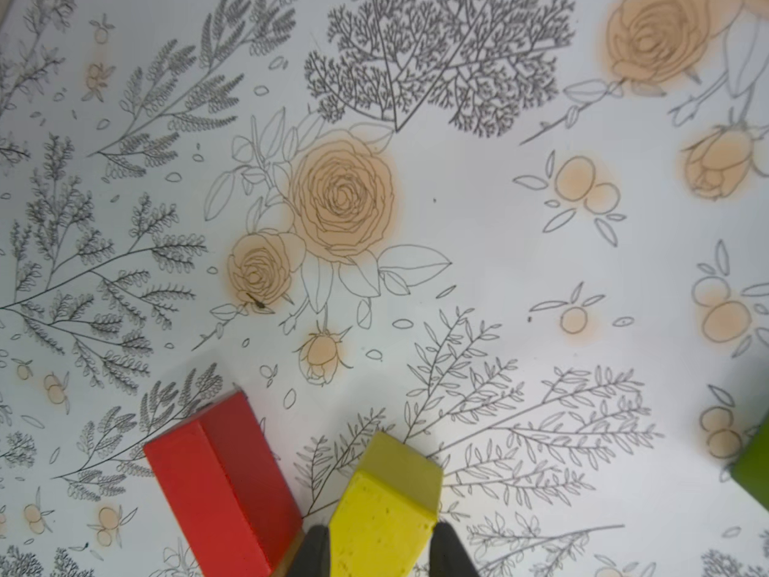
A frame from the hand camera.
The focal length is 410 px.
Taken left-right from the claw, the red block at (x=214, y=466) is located 2 in to the left.
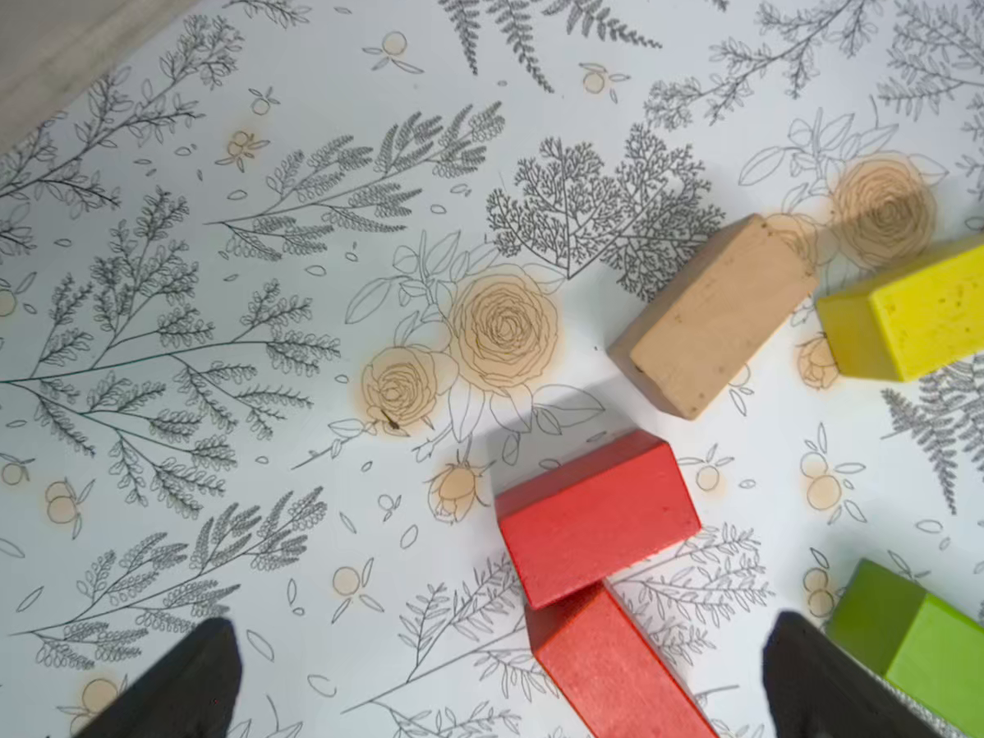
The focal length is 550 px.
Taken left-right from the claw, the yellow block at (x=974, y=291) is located 6 in to the right.
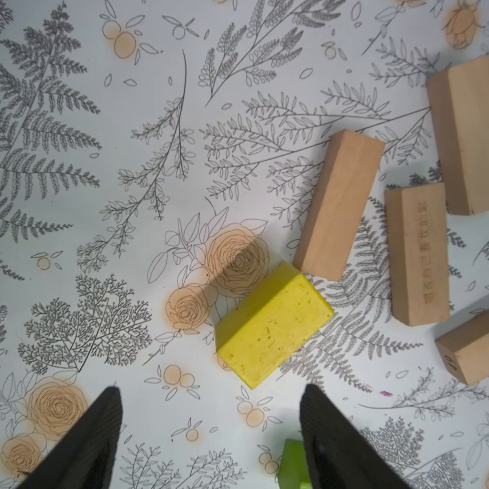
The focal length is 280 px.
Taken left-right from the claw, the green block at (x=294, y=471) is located 2 in to the right.
